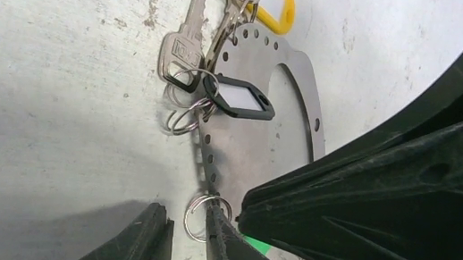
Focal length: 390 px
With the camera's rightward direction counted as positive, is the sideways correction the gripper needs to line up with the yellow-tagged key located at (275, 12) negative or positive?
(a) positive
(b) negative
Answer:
a
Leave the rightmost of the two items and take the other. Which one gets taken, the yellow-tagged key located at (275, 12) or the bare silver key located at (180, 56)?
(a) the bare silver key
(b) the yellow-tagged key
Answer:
a
